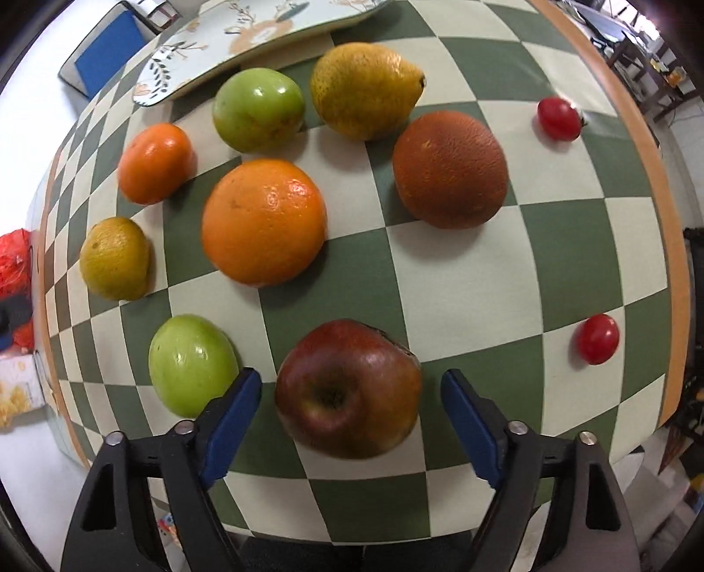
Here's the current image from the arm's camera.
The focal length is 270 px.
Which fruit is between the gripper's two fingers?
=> The dark red apple
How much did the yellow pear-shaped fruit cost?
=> I can't tell its price from the photo.
Camera distance of the point at pixel 572,247 in cm?
=> 10.4
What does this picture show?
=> A two-fingered gripper is held over a green and cream checked table with various fruits and a patterned tray on it.
From the point at pixel 572,247, how far is the dark red apple at pixel 348,389 in cm?
=> 13.1
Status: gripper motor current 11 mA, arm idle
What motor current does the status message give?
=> 11 mA
Between the brownish orange at pixel 449,170 and point 162,184, how far is it in cm?
=> 14.9
How distant is point 318,95 from the shiny green apple at pixel 191,363 in cm?
=> 12.6
